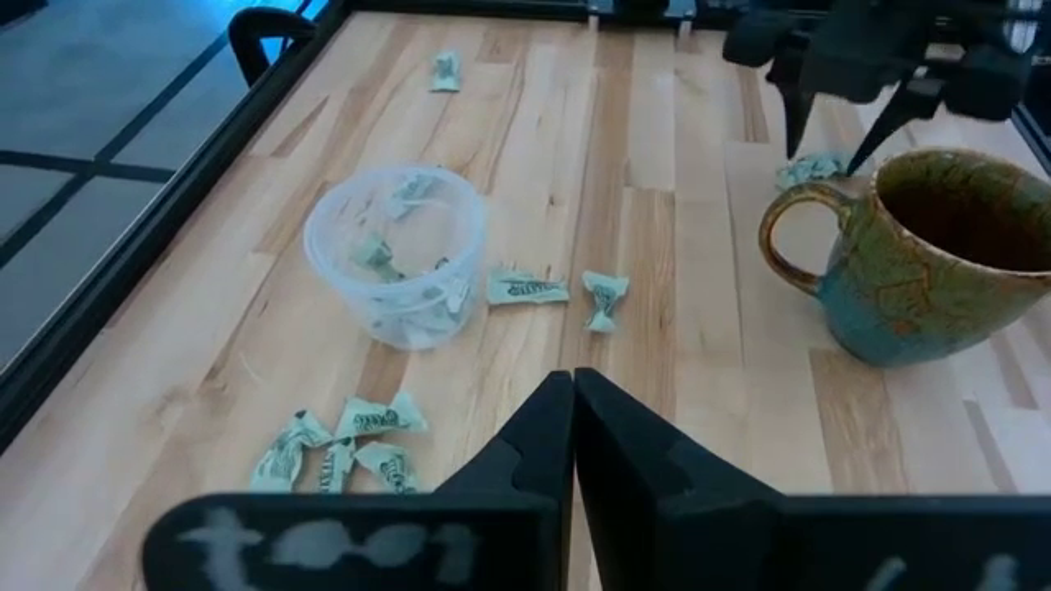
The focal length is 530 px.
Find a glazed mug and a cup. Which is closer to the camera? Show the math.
Glazed mug: at (936, 276), depth ≈ 26.2 cm
Cup: at (396, 224), depth ≈ 36.8 cm
Depths: 26.2 < 36.8
Closer to the camera: glazed mug
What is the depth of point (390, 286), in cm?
28.8
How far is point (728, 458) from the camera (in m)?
0.309
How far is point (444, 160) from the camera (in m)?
0.480
